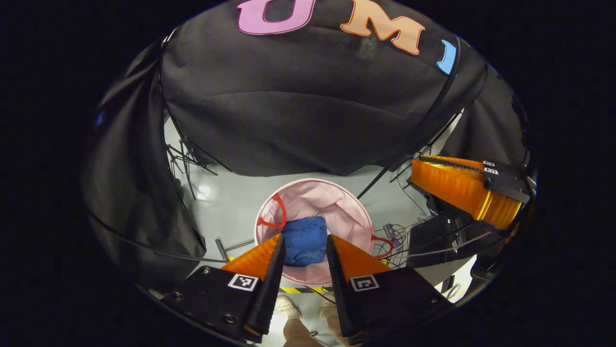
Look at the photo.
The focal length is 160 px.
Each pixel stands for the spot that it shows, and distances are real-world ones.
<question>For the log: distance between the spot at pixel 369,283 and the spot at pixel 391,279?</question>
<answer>Roughly 0.015 m.</answer>
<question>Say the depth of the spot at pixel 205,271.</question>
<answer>Looks like 0.061 m.</answer>
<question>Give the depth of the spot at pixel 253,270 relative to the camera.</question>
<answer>I'd estimate 0.086 m.</answer>
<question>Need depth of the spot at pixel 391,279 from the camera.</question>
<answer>The camera is 0.062 m from the spot at pixel 391,279.</answer>
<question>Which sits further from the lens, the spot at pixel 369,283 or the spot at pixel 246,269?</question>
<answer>My answer is the spot at pixel 246,269.</answer>
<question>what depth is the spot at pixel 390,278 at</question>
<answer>It's 0.063 m away.</answer>
